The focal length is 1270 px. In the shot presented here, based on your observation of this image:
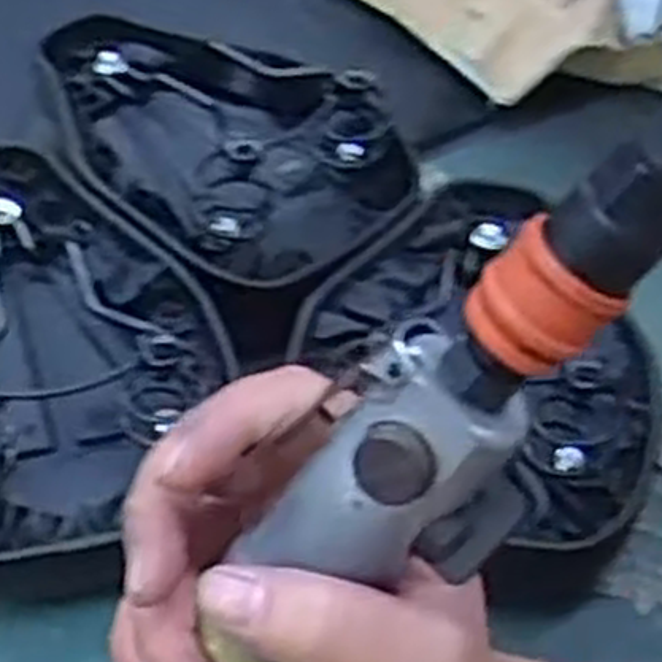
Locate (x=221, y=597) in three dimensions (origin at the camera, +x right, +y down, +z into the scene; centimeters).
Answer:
(-2.7, 6.7, 31.7)

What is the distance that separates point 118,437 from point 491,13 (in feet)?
1.38

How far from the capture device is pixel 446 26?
91.0 cm

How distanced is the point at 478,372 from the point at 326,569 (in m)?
0.07

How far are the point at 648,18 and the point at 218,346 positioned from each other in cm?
45.5

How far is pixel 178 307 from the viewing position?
679 mm

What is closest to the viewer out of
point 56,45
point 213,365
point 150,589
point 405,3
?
point 150,589

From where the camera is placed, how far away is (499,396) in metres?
0.30

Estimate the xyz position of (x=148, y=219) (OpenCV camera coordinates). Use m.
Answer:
(-0.105, -0.064, 0.729)

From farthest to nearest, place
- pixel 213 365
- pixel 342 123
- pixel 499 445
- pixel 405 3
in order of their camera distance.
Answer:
pixel 405 3 → pixel 342 123 → pixel 213 365 → pixel 499 445

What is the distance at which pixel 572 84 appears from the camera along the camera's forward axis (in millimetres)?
901

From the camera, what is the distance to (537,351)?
284mm

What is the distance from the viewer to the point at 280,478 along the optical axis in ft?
1.18

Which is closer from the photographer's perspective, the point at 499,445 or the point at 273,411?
the point at 499,445

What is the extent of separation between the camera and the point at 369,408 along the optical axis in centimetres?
30.8

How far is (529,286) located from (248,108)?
0.56 m

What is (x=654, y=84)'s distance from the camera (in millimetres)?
928

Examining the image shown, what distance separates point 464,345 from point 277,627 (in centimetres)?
8.2

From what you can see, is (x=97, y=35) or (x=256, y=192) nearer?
(x=256, y=192)

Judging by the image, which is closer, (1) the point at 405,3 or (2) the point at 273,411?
(2) the point at 273,411

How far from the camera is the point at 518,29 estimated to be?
88.2 centimetres

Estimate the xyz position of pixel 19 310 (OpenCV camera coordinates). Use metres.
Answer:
(-0.171, -0.012, 0.691)

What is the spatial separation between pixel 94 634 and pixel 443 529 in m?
0.36
